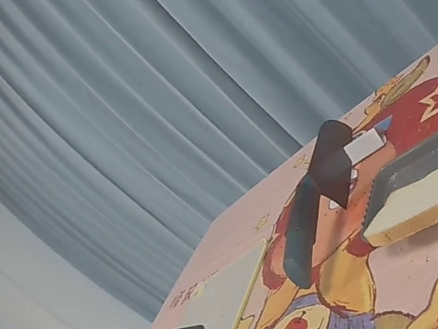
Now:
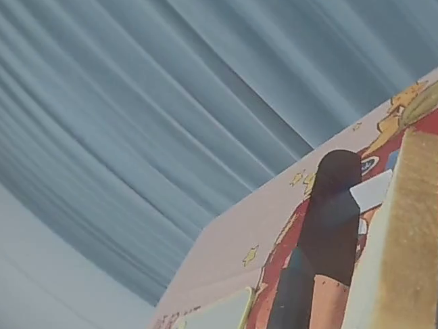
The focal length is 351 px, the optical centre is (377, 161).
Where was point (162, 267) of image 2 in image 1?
[158, 277]
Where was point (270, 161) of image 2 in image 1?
[266, 164]
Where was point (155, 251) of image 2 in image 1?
[152, 262]
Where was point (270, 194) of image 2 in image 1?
[274, 179]
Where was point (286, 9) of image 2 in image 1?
[281, 25]
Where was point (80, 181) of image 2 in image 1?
[82, 195]
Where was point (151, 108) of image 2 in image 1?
[155, 120]
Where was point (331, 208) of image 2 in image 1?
[330, 163]
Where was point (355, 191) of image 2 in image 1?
[348, 148]
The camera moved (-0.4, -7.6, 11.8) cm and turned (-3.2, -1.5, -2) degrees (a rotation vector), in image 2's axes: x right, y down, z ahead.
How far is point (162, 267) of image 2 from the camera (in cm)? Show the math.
Match in image 1: (158, 277)
Lens distortion: too large to triangulate
Estimated depth ≈ 230.2 cm
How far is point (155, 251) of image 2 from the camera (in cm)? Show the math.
Match in image 1: (152, 262)
Lens distortion: too large to triangulate
Estimated depth ≈ 217.5 cm
